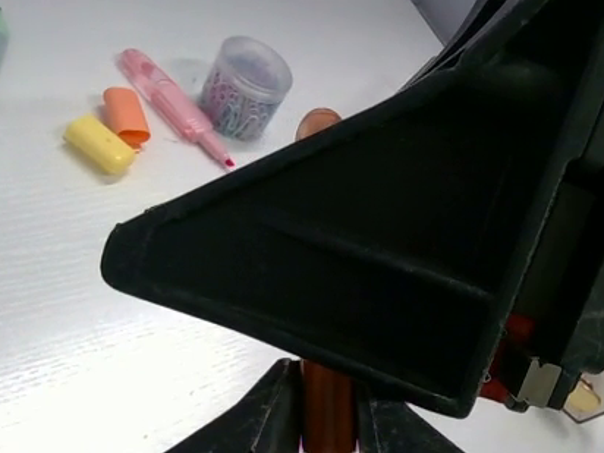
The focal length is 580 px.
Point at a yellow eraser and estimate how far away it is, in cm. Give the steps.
Pixel: (85, 132)
Edges: (72, 122), (127, 166)
Apparent size = √((127 − 72)² + (166 − 122)²) = 70 px
Real size ≈ 4.2 cm
Depth = focal length × real size / apparent size = 580 × 4.2 / 70 = 34.8 cm
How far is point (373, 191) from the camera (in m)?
0.11
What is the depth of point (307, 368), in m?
0.13
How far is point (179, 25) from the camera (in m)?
0.49
